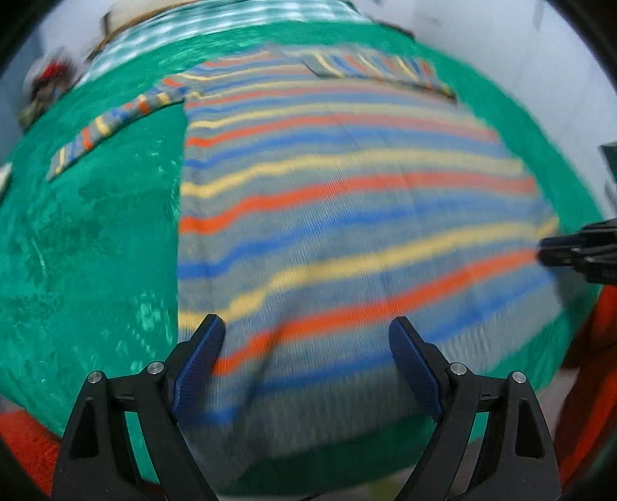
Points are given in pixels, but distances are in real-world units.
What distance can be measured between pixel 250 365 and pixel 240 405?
0.02 m

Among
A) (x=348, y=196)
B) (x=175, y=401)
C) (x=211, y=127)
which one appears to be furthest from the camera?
(x=211, y=127)

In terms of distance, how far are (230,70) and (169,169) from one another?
8.63 inches

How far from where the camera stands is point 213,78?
0.779 ft

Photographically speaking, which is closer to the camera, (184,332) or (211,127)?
(184,332)

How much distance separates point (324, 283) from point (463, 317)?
0.08m

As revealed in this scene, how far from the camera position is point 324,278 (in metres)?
0.12

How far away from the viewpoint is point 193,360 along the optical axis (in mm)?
75

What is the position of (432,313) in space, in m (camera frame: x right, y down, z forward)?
(0.067, 0.030, 0.110)

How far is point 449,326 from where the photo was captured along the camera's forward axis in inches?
4.18

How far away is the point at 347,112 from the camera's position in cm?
18.9

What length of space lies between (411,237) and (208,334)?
119mm

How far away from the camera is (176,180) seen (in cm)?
15.0

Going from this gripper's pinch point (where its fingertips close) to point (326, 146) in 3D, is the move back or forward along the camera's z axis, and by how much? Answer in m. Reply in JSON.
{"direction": "forward", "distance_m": 0.031}

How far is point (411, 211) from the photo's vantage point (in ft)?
0.45

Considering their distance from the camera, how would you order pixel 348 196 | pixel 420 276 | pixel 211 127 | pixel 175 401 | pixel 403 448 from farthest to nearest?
pixel 211 127 → pixel 348 196 → pixel 420 276 → pixel 403 448 → pixel 175 401

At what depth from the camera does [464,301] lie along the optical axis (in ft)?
0.37

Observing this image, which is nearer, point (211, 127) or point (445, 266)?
point (445, 266)

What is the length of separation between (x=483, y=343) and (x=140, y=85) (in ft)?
1.91

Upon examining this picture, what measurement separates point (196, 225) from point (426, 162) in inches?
6.72

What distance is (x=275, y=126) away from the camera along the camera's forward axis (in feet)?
0.57

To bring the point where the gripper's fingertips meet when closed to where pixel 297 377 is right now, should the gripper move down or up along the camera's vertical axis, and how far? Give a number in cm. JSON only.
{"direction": "down", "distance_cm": 2.0}

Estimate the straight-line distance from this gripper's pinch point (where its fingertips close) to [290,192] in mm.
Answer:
74

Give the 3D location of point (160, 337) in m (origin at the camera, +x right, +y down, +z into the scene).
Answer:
(-0.075, 0.043, 0.102)

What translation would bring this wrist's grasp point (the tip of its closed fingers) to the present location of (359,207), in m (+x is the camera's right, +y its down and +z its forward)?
(0.032, -0.063, 0.007)

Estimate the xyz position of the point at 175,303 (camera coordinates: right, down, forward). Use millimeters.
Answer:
(-69, 25, 111)

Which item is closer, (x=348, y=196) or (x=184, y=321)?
(x=184, y=321)
